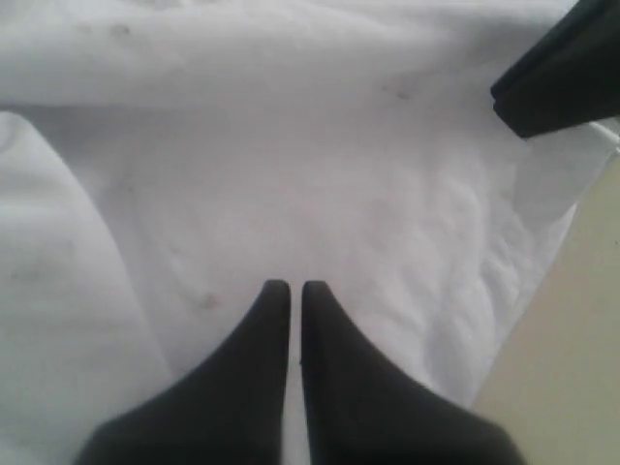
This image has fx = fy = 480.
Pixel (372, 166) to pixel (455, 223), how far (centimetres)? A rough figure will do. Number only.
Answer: 4
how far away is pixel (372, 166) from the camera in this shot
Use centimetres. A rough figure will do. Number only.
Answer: 20
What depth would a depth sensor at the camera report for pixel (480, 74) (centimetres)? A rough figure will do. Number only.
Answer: 22
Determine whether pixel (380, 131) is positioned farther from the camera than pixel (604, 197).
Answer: no
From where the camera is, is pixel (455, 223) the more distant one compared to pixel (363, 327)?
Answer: yes
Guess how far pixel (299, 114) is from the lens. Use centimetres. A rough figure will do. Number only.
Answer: 19
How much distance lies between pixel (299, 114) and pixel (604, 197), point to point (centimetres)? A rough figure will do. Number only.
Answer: 16
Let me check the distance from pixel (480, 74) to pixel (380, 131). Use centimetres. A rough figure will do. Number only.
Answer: 6
